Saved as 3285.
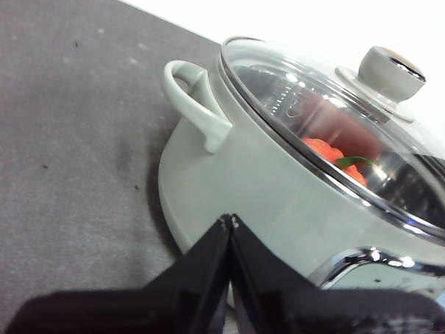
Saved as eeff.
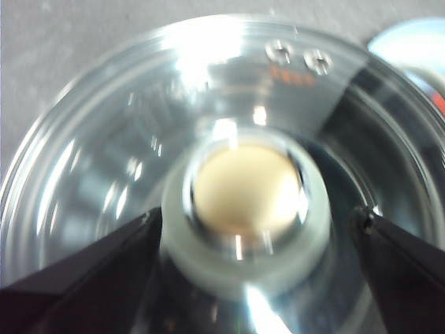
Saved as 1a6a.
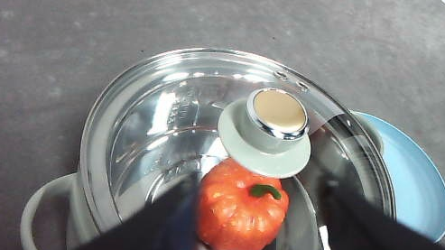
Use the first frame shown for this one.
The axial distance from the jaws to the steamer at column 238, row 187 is 0.07 m.
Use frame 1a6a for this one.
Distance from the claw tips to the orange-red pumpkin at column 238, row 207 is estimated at 0.19 m.
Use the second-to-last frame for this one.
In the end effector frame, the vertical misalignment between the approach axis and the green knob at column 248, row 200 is 0.01 m up.
